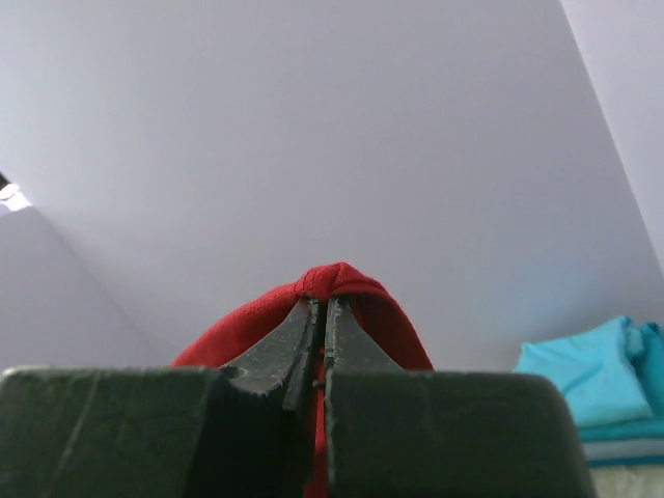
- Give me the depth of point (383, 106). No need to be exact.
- ~74 centimetres
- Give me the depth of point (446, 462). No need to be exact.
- ~3 centimetres
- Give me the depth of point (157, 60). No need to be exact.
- ~80 centimetres
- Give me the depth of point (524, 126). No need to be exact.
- ~70 centimetres
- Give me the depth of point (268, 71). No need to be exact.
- ~76 centimetres
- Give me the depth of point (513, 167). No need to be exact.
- ~74 centimetres
